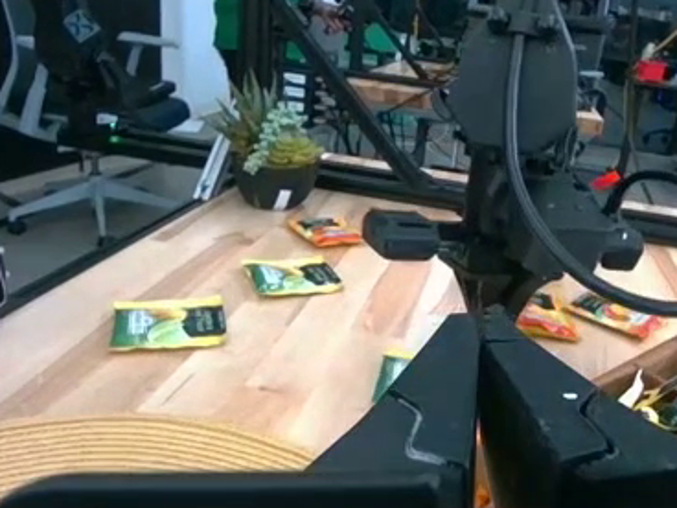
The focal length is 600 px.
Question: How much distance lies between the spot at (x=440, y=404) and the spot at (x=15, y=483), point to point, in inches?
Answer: 12.2 in

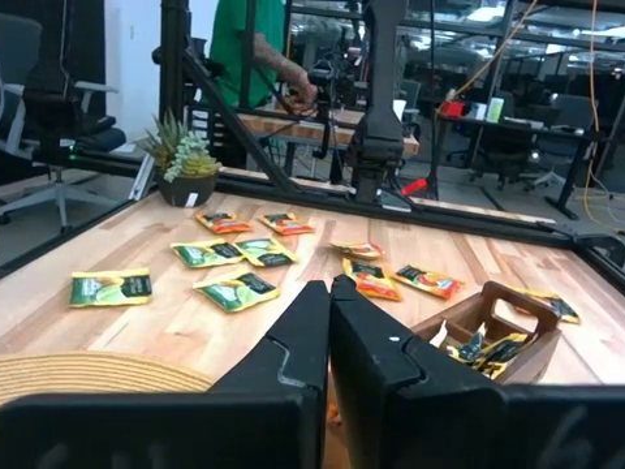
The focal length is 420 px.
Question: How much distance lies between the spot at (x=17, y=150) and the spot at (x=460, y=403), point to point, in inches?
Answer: 102.9 in

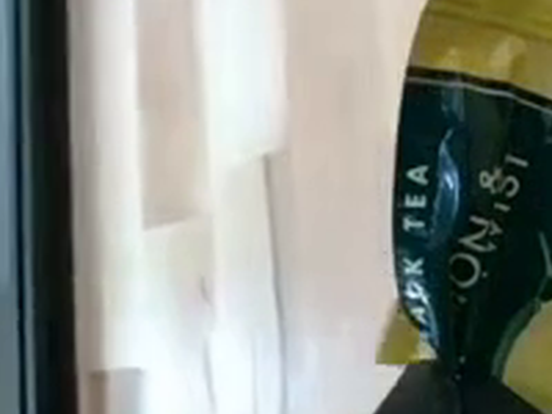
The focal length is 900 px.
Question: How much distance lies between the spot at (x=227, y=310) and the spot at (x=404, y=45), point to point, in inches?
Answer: 4.5 in

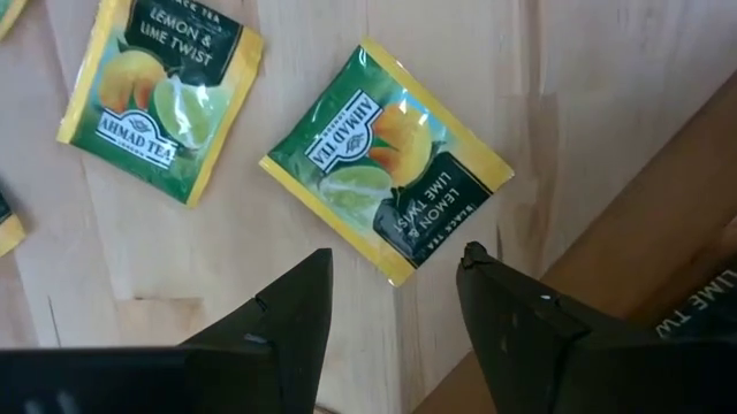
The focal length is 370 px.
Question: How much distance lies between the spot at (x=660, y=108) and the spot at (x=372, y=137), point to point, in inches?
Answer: 4.2 in

